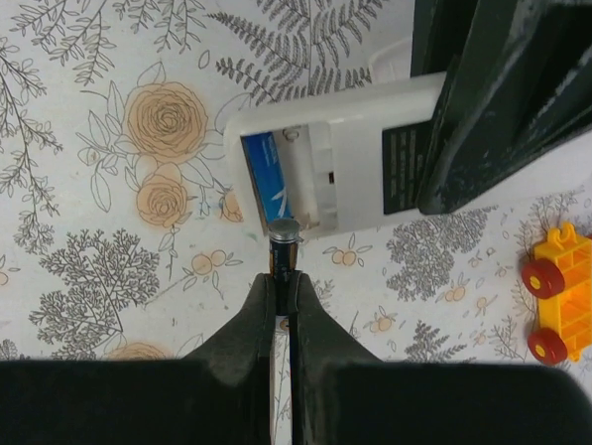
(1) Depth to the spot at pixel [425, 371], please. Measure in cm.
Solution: 3.3
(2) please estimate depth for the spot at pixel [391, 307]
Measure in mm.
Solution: 294
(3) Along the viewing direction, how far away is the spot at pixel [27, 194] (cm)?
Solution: 20.4
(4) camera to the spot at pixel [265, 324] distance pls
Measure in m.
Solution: 0.096
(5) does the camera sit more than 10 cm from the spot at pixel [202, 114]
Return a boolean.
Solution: True
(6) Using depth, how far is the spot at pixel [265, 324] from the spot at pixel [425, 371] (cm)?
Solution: 6.7
